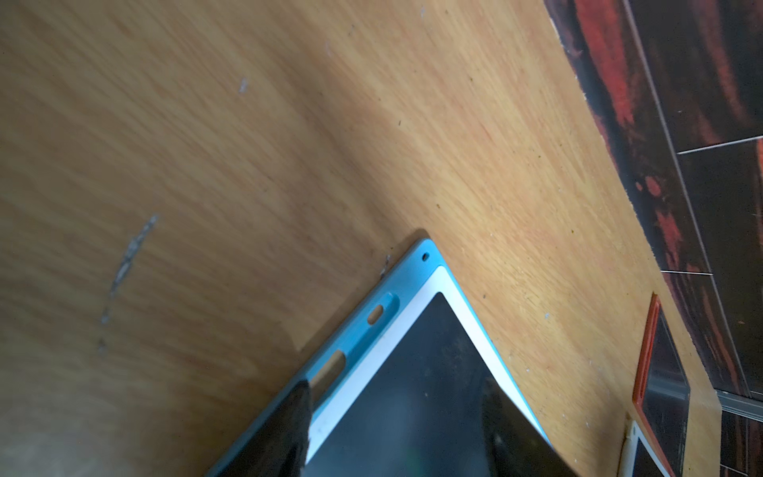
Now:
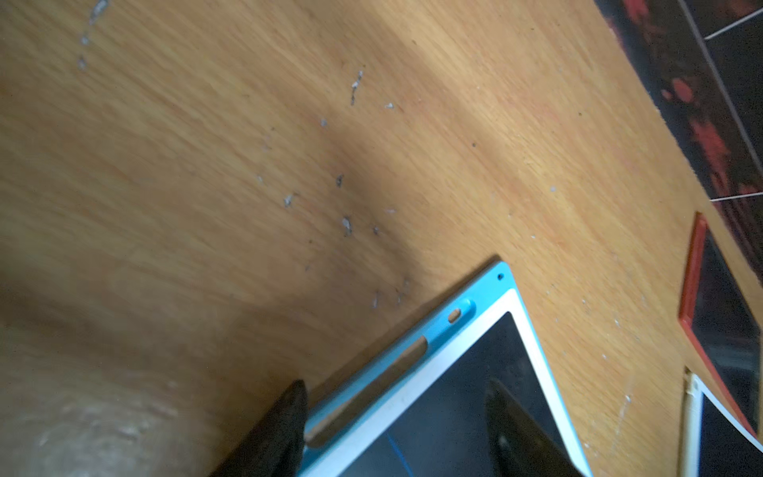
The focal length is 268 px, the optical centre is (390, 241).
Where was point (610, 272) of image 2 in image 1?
[585, 379]
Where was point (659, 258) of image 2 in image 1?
[622, 349]
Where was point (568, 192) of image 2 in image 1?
[558, 315]
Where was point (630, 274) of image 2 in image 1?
[600, 374]
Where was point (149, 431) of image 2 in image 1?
out of view
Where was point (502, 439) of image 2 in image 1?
on the gripper
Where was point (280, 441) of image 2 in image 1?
on the gripper
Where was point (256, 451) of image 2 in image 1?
on the gripper
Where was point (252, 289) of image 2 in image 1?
out of view
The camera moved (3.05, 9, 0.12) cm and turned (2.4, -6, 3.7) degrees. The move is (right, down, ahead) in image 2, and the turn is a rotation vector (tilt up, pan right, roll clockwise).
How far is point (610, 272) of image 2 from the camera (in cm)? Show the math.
Same point in image 1: (585, 379)
Lens distortion: small, but non-square pixels can throw off triangulation
Depth by eye ≈ 21.3 cm
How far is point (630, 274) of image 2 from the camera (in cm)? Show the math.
Same point in image 1: (600, 374)
Lens distortion: small, but non-square pixels can throw off triangulation
Depth by eye ≈ 22.8 cm
